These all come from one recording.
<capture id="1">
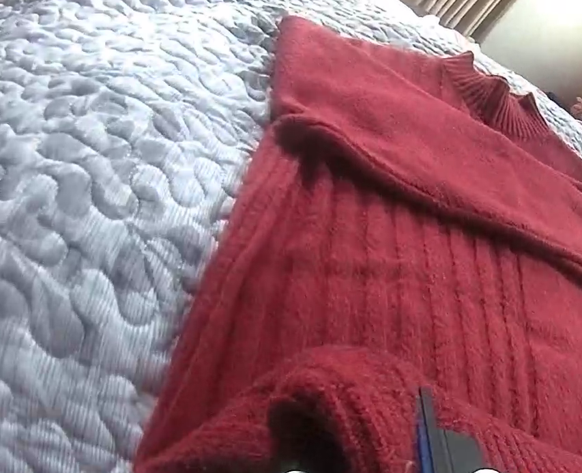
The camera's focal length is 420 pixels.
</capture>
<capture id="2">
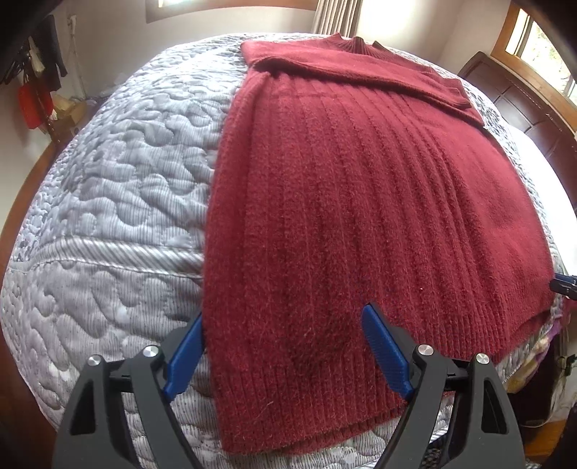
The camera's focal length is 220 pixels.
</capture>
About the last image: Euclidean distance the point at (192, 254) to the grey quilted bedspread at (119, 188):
7.5 cm.
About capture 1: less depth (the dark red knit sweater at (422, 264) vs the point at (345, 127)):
The dark red knit sweater at (422, 264).
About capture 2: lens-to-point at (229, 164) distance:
13.0 cm.
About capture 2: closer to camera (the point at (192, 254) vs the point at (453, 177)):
The point at (192, 254).
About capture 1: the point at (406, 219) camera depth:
28.3 cm.
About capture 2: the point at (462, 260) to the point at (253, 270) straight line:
16.9 cm.
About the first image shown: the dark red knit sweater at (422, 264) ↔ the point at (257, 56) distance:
22.3 cm.
